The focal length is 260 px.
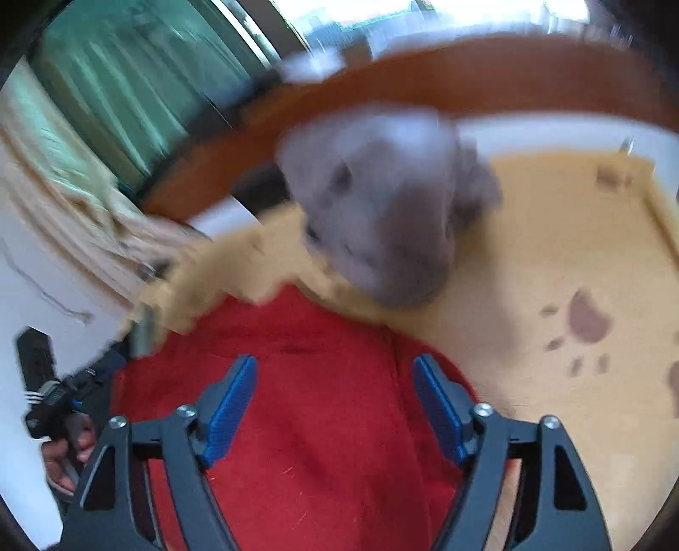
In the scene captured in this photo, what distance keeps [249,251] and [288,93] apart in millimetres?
233

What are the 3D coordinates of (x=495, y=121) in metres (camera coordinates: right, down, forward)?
(0.192, -0.201, 0.216)

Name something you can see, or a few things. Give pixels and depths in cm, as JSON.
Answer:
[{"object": "tan paw-print blanket", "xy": [551, 254], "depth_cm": 15.5}]

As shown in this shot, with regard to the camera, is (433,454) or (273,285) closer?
(433,454)

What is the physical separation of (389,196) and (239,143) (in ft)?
0.920

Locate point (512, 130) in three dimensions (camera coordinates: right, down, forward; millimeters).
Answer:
(217, -194, 215)

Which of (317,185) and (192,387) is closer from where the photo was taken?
(192,387)

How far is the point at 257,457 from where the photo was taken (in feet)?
0.511

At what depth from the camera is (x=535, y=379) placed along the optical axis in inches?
4.75

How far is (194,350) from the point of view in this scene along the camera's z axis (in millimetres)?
273

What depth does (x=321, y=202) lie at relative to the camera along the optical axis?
11.36 inches

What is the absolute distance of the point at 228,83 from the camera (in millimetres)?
252

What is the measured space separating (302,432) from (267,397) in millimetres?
44

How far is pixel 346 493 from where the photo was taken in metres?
0.120

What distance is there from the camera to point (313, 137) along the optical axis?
26.4 cm

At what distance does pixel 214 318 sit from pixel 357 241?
198 mm

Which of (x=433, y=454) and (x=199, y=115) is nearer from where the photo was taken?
(x=433, y=454)

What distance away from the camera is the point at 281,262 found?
1.037 ft
